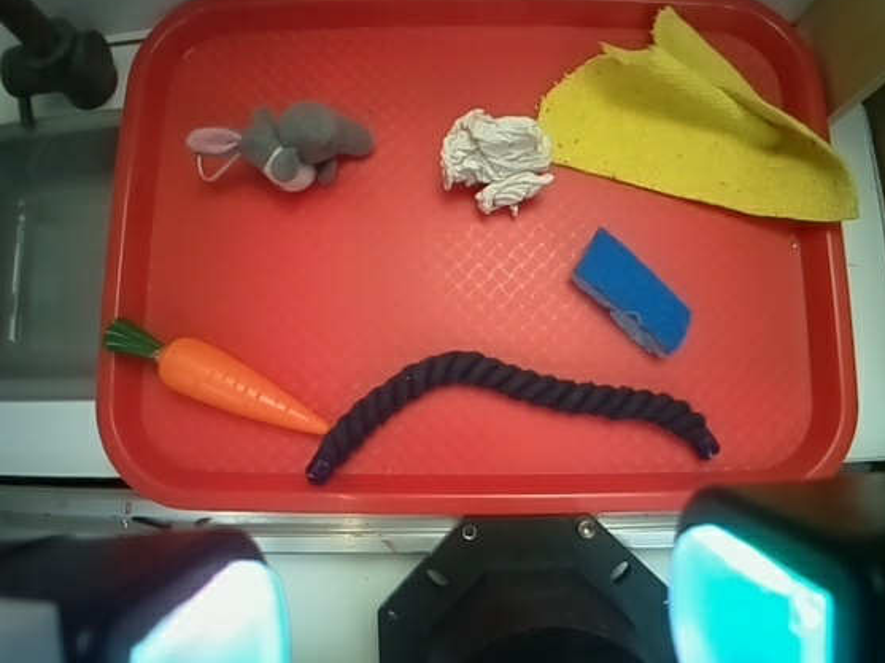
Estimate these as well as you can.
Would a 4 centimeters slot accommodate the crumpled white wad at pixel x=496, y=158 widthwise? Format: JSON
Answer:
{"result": false}
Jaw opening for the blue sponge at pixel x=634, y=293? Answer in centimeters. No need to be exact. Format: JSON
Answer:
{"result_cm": 3}
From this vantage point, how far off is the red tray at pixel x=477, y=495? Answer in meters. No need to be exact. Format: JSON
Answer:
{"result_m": 0.26}
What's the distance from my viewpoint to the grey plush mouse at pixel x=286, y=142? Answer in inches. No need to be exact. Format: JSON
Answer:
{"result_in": 10}
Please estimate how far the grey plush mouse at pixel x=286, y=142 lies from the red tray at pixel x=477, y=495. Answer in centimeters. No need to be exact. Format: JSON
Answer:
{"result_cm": 20}
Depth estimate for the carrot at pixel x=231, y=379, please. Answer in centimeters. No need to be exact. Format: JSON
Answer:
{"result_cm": 26}
